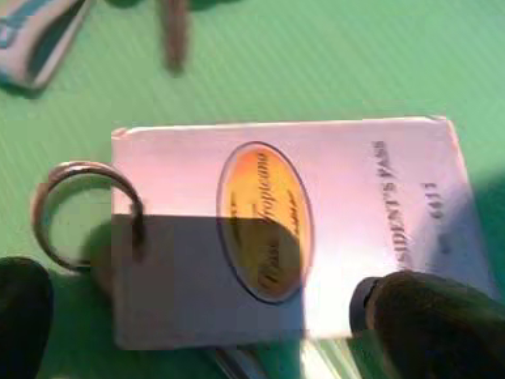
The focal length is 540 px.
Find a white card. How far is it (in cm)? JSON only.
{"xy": [292, 238], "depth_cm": 11.1}
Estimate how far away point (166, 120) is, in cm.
12.4
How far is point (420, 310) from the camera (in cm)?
8.4
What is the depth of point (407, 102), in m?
0.124
